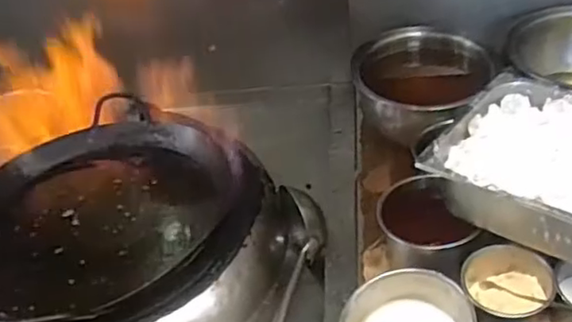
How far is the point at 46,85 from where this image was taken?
118.1 cm

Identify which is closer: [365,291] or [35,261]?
[365,291]

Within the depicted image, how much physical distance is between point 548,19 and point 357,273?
582mm

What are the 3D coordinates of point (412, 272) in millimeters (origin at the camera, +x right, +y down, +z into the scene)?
(171, 149, 797)

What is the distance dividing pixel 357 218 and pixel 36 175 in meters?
0.56

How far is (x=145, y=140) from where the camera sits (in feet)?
3.79

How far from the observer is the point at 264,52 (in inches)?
53.91

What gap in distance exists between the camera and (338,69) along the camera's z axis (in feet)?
4.37

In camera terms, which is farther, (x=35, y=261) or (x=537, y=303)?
(x=35, y=261)

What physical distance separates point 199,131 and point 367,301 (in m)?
0.47

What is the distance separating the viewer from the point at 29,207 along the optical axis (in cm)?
108.7

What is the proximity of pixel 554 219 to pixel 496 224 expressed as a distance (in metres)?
0.10

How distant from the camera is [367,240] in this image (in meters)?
0.98

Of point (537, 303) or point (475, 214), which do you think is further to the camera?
point (475, 214)

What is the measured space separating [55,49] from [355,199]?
584 millimetres

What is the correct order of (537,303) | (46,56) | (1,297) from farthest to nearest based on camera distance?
(46,56) > (1,297) > (537,303)

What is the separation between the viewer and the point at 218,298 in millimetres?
946

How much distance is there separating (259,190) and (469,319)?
1.424 ft

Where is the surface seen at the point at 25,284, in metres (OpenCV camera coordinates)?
(-0.376, 0.186, 0.954)

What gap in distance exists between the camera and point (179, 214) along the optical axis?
983mm

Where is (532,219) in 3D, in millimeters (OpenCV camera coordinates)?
(302, 71, 714)

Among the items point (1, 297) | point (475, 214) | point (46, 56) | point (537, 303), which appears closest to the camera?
point (537, 303)

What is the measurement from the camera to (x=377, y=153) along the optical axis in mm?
1141
